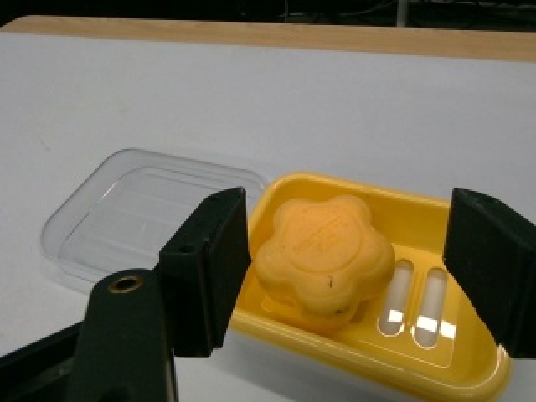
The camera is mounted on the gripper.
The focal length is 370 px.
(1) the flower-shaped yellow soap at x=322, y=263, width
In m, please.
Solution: Around 0.058m across.
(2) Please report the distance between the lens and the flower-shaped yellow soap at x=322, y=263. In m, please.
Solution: Around 0.157m.
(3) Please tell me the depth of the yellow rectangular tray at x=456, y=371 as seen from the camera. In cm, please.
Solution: The yellow rectangular tray at x=456, y=371 sits about 15.9cm away.
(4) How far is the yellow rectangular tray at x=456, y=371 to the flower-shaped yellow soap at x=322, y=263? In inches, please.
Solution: About 3.0in, straight-line.
